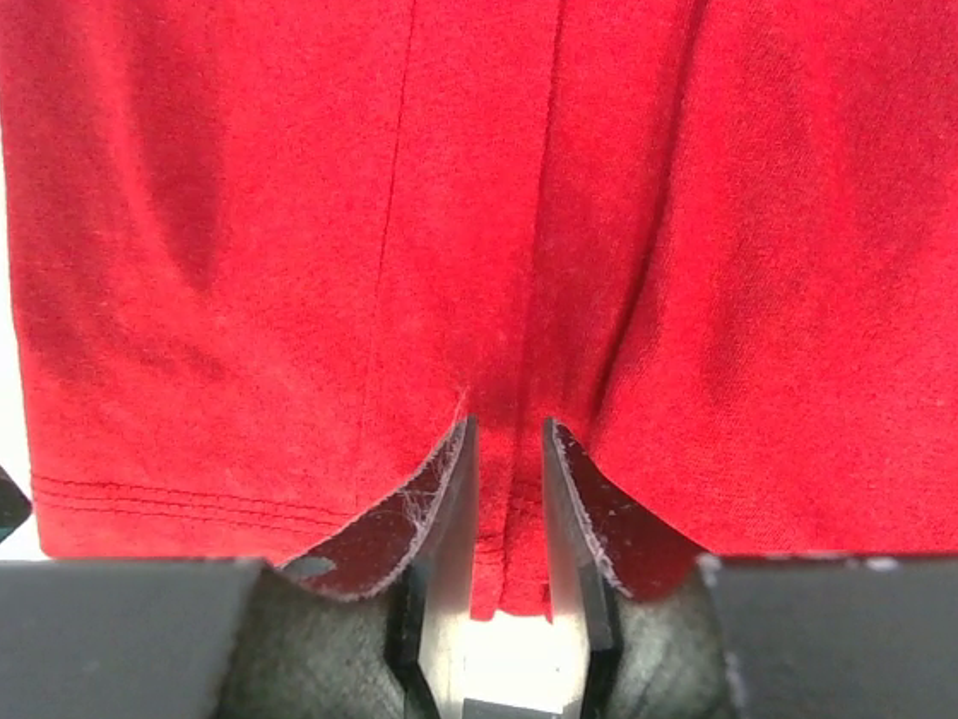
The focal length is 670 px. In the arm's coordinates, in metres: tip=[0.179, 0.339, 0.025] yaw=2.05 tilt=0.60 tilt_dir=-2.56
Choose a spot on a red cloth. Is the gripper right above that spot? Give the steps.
Red cloth: at (712, 199)
Spot straight below the gripper: (510, 427)
Offset right in the picture ≈ 0.042 m
Offset up in the picture ≈ 0.051 m
Picture right, in the arm's axes = (cos(yaw), sin(yaw)) = (cos(2.05), sin(2.05)) = (-0.461, 0.887)
Picture up, in the arm's axes = (-sin(yaw), cos(yaw)) = (-0.887, -0.461)
Move = offset right × picture right + offset up × picture up = 0.042 × (-0.461, 0.887) + 0.051 × (-0.887, -0.461) = (-0.065, 0.014) m
Goal = tip + move = (0.179, 0.339) + (-0.065, 0.014) = (0.114, 0.353) m
Length of the move = √((-0.065)² + 0.014²) = 0.066 m
Lined up (within 0.02 m)? 0.066 ≥ 0.02, so no
